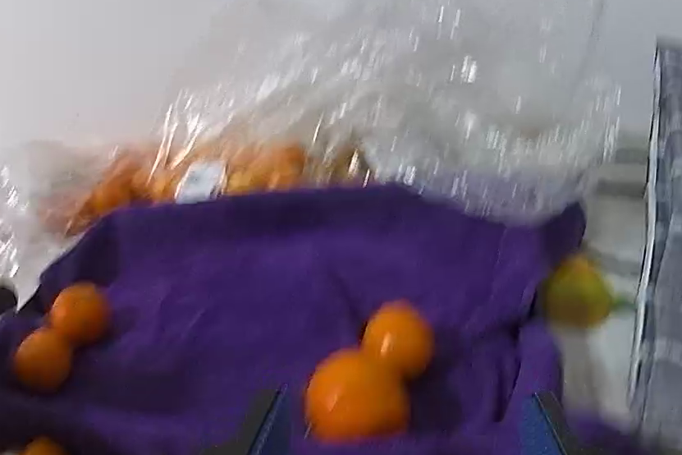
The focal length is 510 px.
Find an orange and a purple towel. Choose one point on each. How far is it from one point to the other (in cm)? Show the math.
Orange: at (354, 396), depth ~ 18.4 cm
Purple towel: at (231, 296), depth ~ 30.9 cm
Difference in the image plane ~ 9.6 cm
Depth difference = 30.9 - 18.4 = 12.5 cm
Distance = sqrt(difference in the image plane**2 + depth difference**2) = sqrt(9.6**2 + 12.5**2) = 15.8 cm
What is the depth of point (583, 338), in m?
0.245
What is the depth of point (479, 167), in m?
0.313
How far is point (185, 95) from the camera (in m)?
0.444
